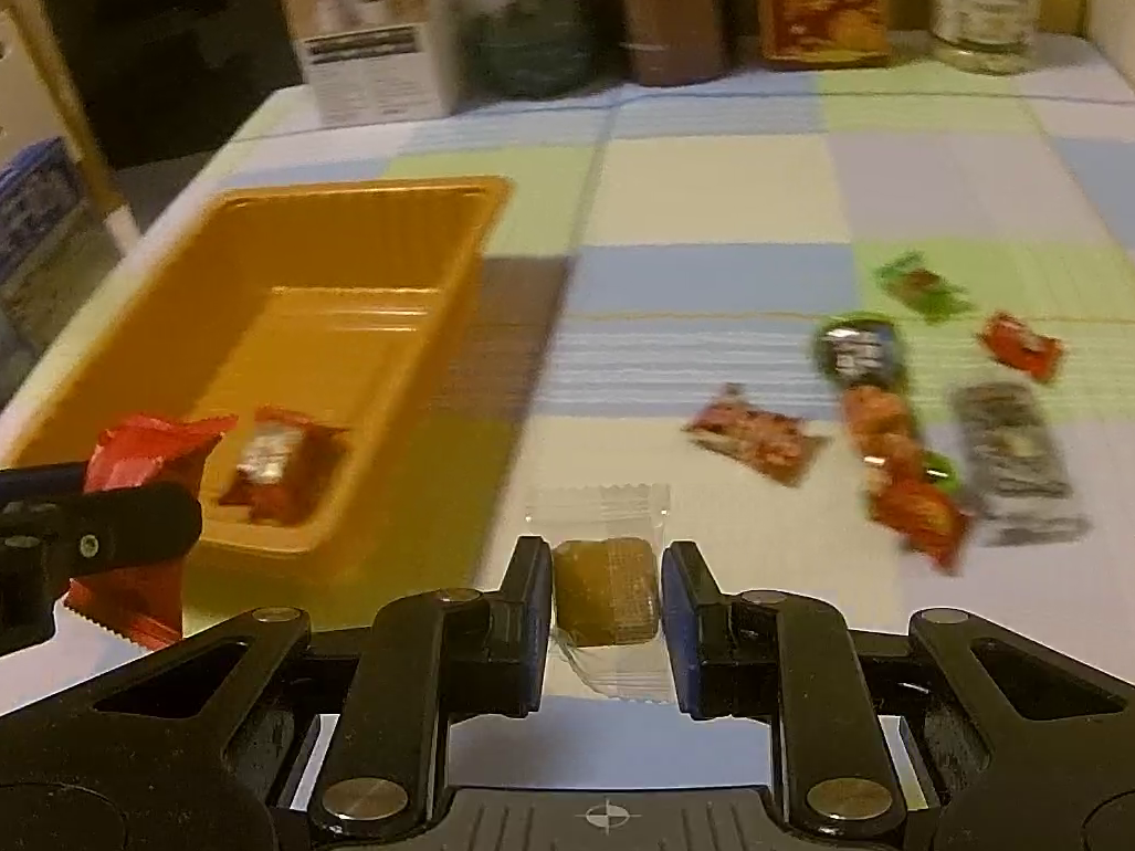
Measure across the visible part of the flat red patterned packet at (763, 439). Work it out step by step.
Actual size: about 5.5 cm
Edges: (703, 410), (811, 463)
Apparent size = sqrt((811 - 703)^2 + (463 - 410)^2) = 120 px
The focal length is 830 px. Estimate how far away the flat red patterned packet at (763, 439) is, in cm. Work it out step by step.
Depth = focal length * actual size / apparent size = 830 * 5.5 / 120 = 38.0 cm
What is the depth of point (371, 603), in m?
0.335
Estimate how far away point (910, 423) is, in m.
0.339
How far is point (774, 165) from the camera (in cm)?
55.9
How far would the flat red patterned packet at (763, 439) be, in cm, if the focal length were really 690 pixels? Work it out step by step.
Depth = focal length * actual size / apparent size = 690 * 5.5 / 120 = 31.6 cm
